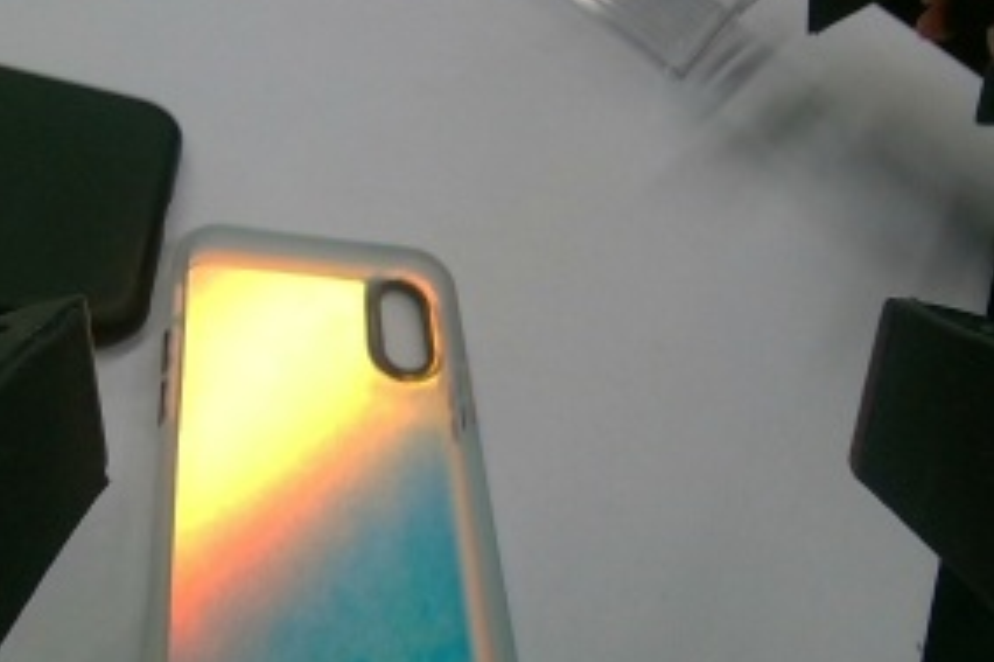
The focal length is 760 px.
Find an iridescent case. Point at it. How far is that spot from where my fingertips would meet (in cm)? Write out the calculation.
Where the fingertips would meet: pixel (463, 325), depth ≈ 11.2 cm
Iridescent case: pixel (330, 614), depth ≈ 16.1 cm
Forward = object depth - fingertip depth = 16.1 - 11.2 = 4.9 cm
Right of the fingertips ≈ -2.4 cm
Down from the fingertips ≈ 6.2 cm
Distance = √(forward² + right² + down²) = √(4.9² + (-2.4)² + 6.2²) = 8.3 cm
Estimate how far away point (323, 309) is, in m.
0.20
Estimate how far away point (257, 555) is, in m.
0.16
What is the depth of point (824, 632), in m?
0.20
